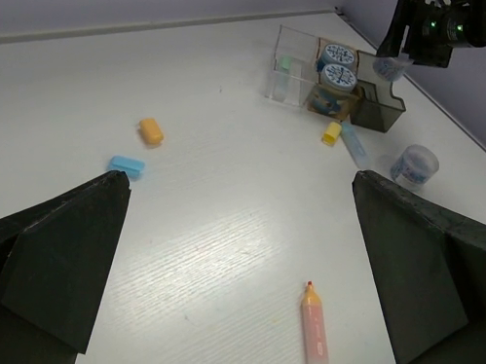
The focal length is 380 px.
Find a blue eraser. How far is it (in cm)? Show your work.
Location: (128, 163)
Edges: (110, 161), (142, 171)
Apparent size = sqrt((142 - 110)**2 + (171 - 161)**2) = 34 px
Actual size ~ 4.2 cm
Depth = focal length * actual size / apparent size = 380 * 4.2 / 34 = 46.9 cm
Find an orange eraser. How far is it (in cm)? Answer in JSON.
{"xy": [151, 132], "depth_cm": 53.7}
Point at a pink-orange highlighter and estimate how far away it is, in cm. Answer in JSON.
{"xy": [316, 345], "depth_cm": 40.9}
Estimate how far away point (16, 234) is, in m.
0.09
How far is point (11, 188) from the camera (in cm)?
44.2
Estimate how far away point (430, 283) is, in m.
0.09
